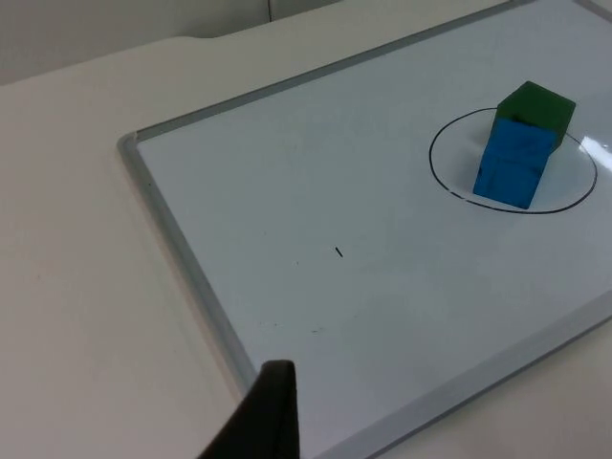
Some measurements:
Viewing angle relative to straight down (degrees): 42
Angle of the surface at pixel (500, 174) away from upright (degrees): 0
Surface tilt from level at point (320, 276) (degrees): 1
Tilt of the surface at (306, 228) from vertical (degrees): 90
